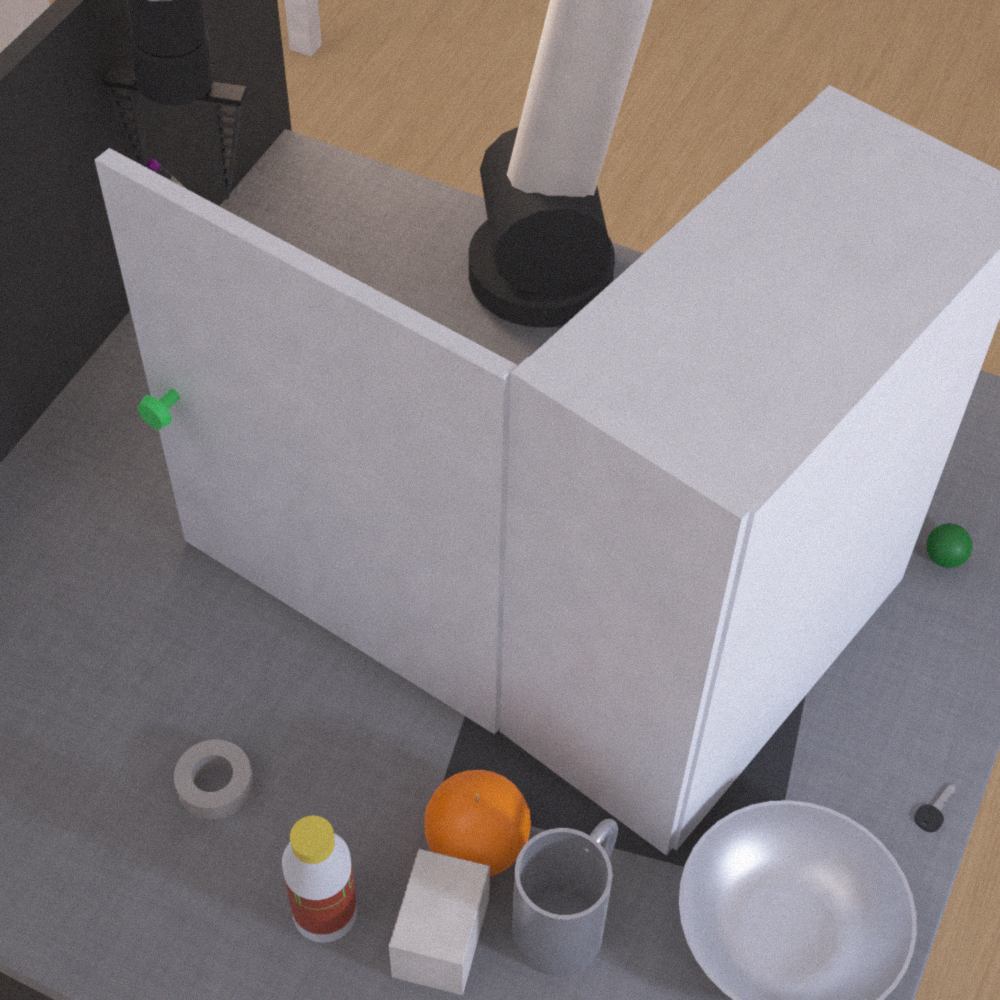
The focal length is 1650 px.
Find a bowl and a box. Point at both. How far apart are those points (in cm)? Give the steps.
Bowl: at (797, 906), depth ≈ 124.0 cm
Box: at (439, 921), depth ≈ 116.9 cm
Gap across the image ≈ 26.6 cm
Depth gap = 124.0 - 116.9 = 7.1 cm
Distance = √(gap across the image² + depth gap²) = √(26.6² + 7.1²) = 27.5 cm
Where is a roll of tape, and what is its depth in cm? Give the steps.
Location: (206, 760)
Edge pixels: (174, 779), (252, 779)
Size in pixels = 252 - 174 = 78 px
Physical size ≈ 6.0 cm
Depth = focal length × physical size / size in pixels = 1650 × 6.0 / 78 = 126.9 cm
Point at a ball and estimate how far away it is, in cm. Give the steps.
Location: (949, 545)
Edge pixels: (926, 545), (971, 545)
Size in pixels = 971 - 926 = 45 px
Physical size ≈ 3.7 cm
Depth = focal length × physical size / size in pixels = 1650 × 3.7 / 45 = 135.7 cm
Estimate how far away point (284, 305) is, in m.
1.07
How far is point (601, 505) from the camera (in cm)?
100.7
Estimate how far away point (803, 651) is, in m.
1.25
